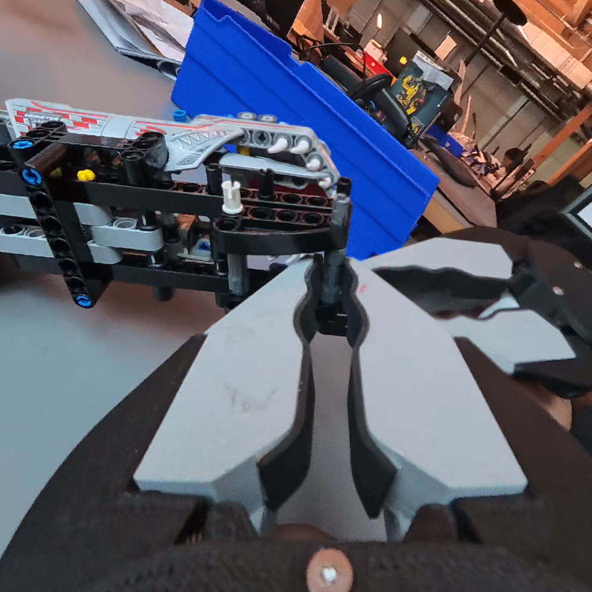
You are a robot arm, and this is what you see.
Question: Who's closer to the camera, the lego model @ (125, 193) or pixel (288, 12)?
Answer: lego model @ (125, 193)

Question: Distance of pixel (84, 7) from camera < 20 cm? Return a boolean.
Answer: False

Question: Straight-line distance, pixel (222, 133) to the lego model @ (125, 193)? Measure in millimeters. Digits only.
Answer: 36

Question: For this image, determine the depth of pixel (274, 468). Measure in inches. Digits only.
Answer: 2.7

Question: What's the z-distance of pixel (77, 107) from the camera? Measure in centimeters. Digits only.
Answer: 31.1

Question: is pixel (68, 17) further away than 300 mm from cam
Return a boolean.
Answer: True

